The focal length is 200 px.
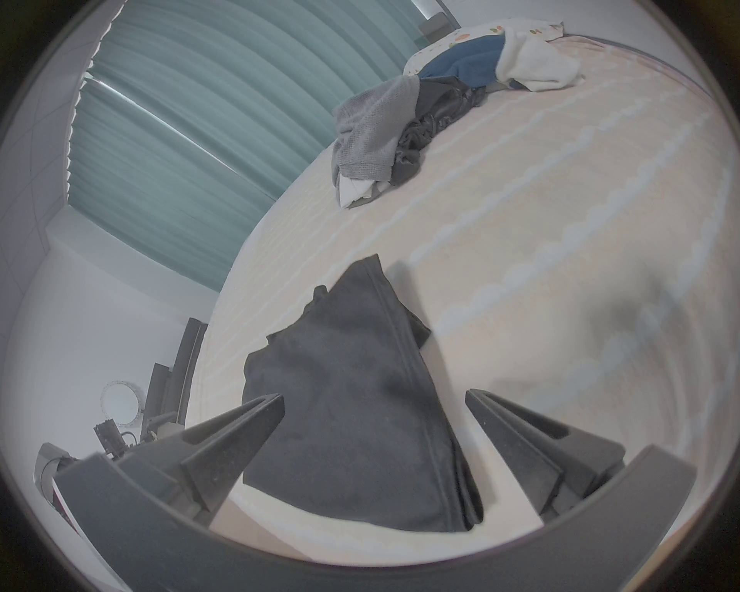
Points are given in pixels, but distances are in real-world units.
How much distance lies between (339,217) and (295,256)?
0.445 feet

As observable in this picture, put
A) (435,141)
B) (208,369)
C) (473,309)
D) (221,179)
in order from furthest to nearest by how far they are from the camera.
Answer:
(221,179) > (208,369) > (435,141) > (473,309)

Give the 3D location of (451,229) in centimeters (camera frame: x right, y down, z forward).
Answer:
(7.8, -6.3, 17.6)

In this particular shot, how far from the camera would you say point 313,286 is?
299mm

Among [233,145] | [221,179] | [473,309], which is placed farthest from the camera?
[221,179]

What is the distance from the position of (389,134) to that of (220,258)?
235.4cm

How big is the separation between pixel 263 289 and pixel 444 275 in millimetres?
451

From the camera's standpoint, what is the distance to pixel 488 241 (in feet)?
0.480

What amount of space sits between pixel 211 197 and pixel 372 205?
1.861 metres

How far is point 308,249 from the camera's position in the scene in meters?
0.376

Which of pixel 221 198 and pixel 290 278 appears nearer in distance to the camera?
pixel 290 278

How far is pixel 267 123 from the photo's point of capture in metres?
1.003

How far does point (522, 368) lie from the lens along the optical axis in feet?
0.322

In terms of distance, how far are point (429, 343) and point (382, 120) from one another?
0.292 m

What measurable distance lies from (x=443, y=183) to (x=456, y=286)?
14.1cm

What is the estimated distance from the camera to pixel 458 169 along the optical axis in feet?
0.665

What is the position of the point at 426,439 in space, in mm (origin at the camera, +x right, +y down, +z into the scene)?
(36, 89, 107)

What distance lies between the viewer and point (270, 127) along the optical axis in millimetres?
1028

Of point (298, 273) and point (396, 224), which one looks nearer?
point (396, 224)

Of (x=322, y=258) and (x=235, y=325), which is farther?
(x=235, y=325)

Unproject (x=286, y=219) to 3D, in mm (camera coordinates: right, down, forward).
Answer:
(-302, -281, 671)

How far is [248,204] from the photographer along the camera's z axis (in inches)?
57.93

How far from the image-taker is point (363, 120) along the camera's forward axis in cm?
22.1
